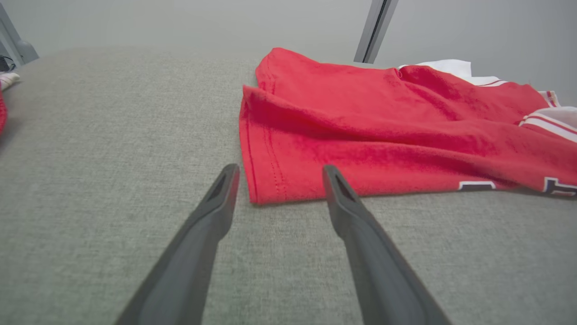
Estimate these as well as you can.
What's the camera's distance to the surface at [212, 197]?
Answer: Its depth is about 3.3 in.
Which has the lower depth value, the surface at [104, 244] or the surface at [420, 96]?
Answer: The surface at [104, 244] is the nearer one.
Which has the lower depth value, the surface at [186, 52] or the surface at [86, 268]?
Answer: The surface at [86, 268] is the nearer one.
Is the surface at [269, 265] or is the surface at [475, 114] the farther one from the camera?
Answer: Probably the surface at [475, 114].
